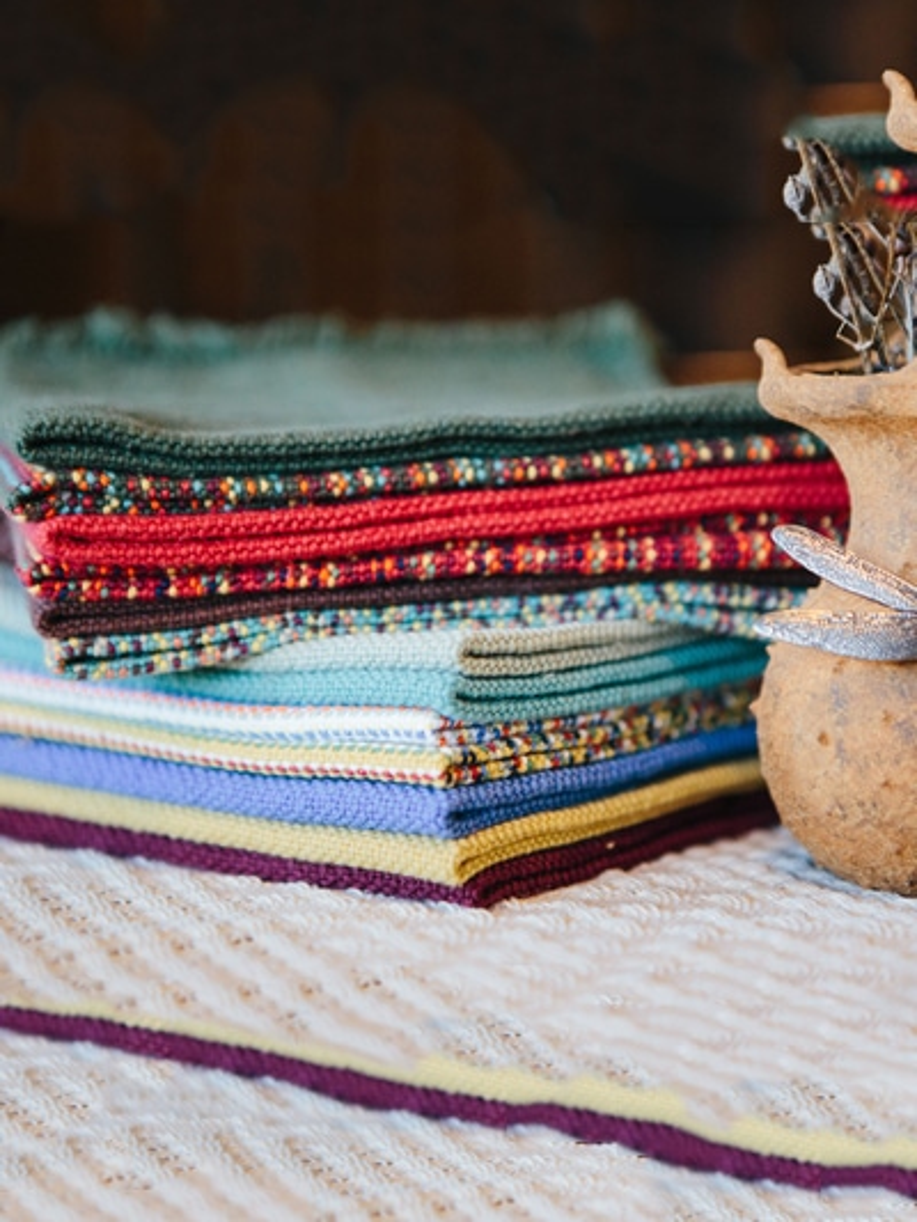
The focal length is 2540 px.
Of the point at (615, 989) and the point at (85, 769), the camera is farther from the point at (85, 769).
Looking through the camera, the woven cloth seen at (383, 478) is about 628 millimeters away.
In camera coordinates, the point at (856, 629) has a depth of 560 millimeters.
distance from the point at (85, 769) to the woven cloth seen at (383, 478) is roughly 113 millimeters
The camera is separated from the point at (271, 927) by 592 millimeters.
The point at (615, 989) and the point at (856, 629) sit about 96 millimeters from each other.
